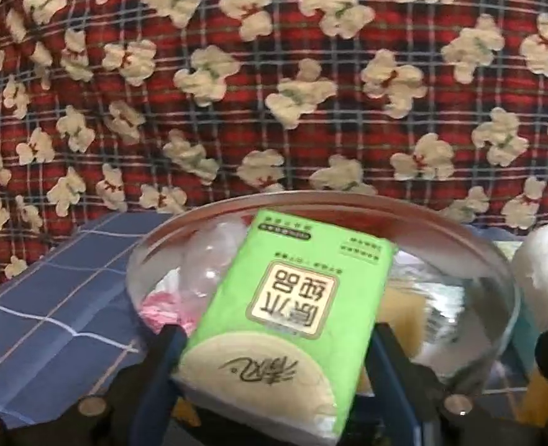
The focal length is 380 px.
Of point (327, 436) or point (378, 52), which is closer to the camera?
point (327, 436)

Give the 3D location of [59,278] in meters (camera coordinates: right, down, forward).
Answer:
(-0.221, 0.056, 0.344)

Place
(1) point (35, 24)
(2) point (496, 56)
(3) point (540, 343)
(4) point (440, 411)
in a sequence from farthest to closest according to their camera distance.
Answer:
(1) point (35, 24) > (2) point (496, 56) > (3) point (540, 343) > (4) point (440, 411)

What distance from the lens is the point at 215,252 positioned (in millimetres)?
221

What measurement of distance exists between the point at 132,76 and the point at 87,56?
76mm

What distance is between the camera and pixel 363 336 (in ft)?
0.33

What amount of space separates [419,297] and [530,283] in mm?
124

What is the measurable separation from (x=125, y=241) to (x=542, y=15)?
0.57 m

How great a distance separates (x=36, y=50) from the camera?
1.439 feet

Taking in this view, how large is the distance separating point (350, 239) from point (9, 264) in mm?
726

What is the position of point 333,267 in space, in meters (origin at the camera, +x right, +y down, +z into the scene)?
(0.019, 0.014, 0.116)

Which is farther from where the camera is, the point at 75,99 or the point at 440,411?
the point at 75,99

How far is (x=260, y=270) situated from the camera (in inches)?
4.61

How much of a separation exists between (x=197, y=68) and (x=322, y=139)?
0.17 m

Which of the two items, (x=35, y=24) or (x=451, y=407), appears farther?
(x=35, y=24)

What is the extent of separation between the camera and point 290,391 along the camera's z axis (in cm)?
9.1

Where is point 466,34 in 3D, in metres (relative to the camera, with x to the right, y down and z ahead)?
(0.210, -0.209, 0.342)

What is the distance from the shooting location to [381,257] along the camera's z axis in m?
0.12

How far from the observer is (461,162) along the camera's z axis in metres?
0.41

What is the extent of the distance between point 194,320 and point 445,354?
166mm

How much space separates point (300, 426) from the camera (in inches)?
3.38

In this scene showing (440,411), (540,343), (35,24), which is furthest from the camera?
(35,24)

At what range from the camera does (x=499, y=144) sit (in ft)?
1.28
